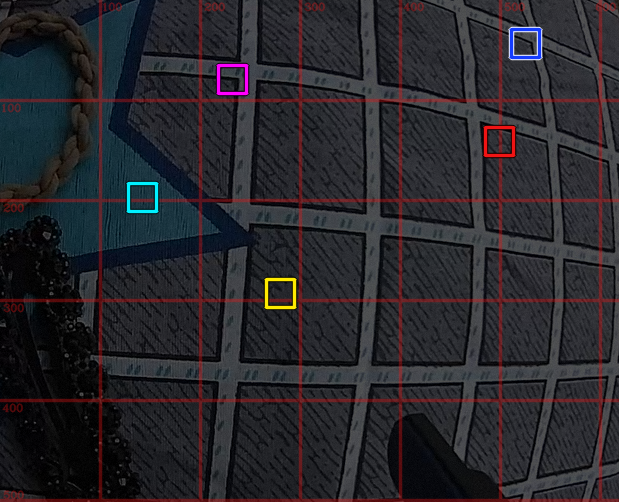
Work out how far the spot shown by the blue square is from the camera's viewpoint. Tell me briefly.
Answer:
Depth: 17.4 cm.
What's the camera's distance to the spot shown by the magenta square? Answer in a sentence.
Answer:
I'd estimate 13.6 cm.
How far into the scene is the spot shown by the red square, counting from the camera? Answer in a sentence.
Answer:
I'd say 16.2 cm.
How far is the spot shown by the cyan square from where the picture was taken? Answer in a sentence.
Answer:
I'd estimate 12.5 cm.
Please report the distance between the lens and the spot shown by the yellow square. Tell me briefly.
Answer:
About 13.4 cm.
